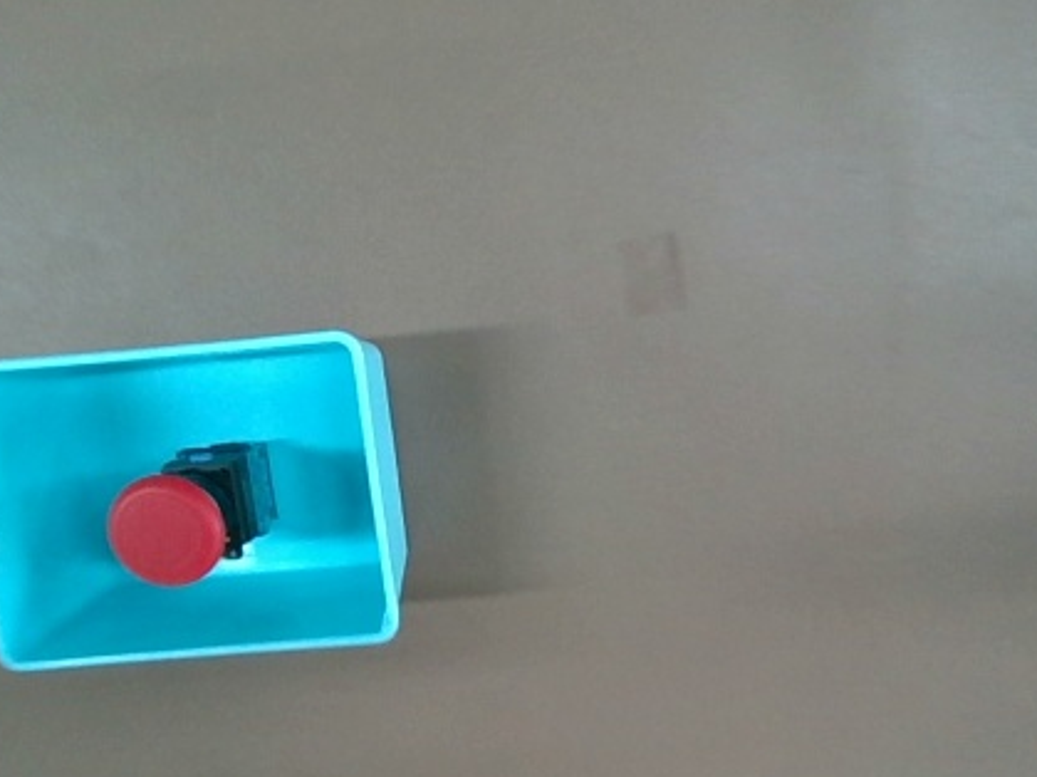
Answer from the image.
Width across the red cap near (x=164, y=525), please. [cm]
around 3.9 cm

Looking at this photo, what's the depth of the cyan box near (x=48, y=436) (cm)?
around 37.0 cm

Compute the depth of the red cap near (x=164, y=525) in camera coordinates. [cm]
around 31.9 cm

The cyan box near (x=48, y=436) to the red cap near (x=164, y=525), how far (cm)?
around 9.1 cm

